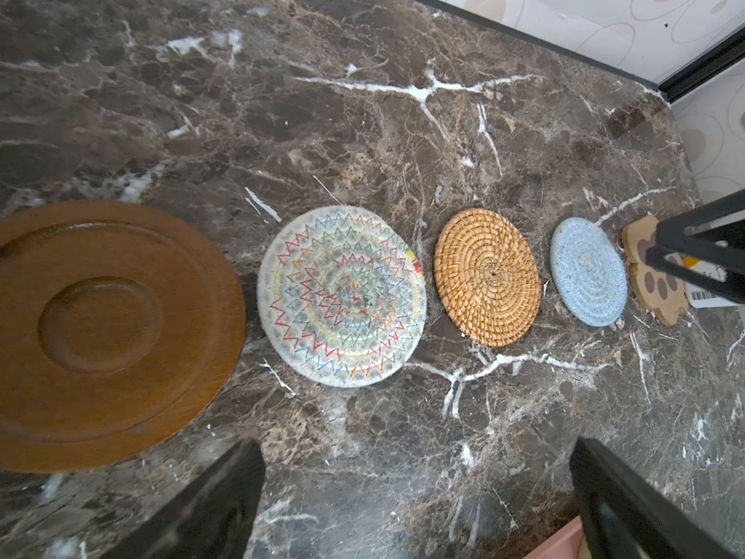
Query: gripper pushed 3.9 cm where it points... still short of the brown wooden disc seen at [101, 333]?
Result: Yes.
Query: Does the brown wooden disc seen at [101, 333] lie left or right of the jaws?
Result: Left.
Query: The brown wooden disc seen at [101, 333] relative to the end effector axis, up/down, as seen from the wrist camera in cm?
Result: Up by 0.6 cm.
